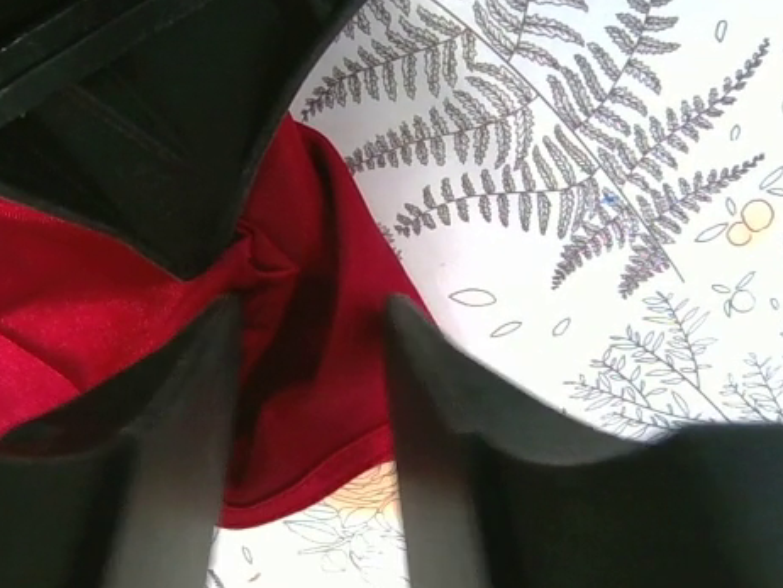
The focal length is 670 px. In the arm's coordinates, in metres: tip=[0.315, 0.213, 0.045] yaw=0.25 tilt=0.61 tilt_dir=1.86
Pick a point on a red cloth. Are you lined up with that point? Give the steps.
Red cloth: at (0, 309)
Spot straight below the gripper: (312, 284)
Gap right in the image ≈ -0.079 m
Gap up in the image ≈ -0.008 m
Image right, in the arm's axes = (cos(yaw), sin(yaw)) = (cos(0.25), sin(0.25)) = (0.969, 0.247)
Image up, in the arm's axes = (-sin(yaw), cos(yaw)) = (-0.247, 0.969)
Move = gap right · image right + gap up · image up = -0.079 · (0.969, 0.247) + (-0.008) · (-0.247, 0.969) = (-0.075, -0.027) m
Target = tip + move = (0.315, 0.213) + (-0.075, -0.027) = (0.240, 0.186) m
Distance to move = √((-0.075)² + (-0.027)²) = 0.080 m
Lined up (within 0.02 m)? 0.080 ≥ 0.02, so no
